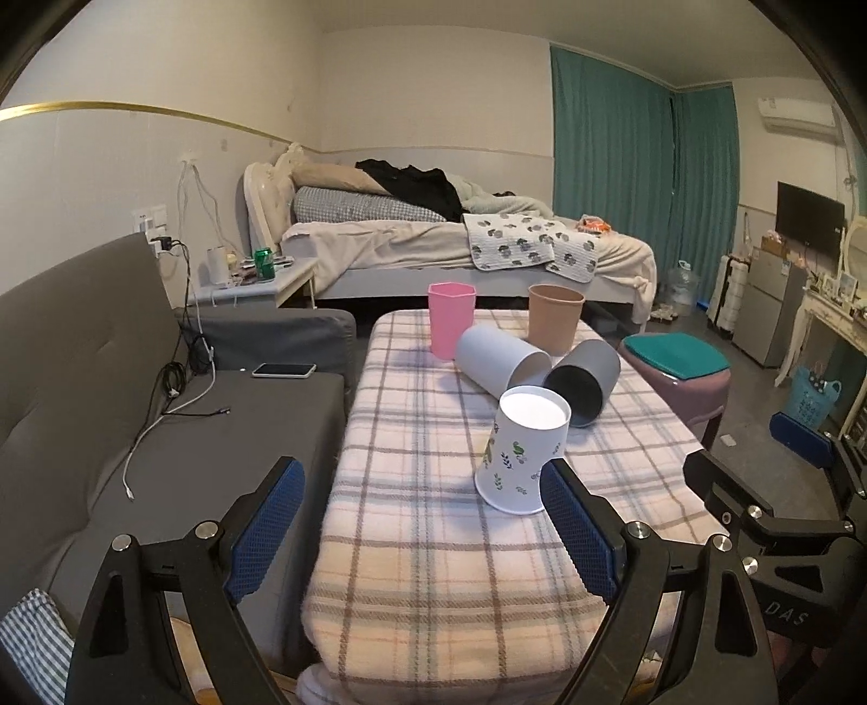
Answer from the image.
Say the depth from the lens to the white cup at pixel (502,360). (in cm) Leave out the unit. 33.7
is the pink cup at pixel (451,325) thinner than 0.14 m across yes
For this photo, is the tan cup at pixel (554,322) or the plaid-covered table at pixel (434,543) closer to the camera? plaid-covered table
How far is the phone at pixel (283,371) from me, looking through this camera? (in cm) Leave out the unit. 81.5
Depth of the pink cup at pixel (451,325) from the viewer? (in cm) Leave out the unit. 43.4
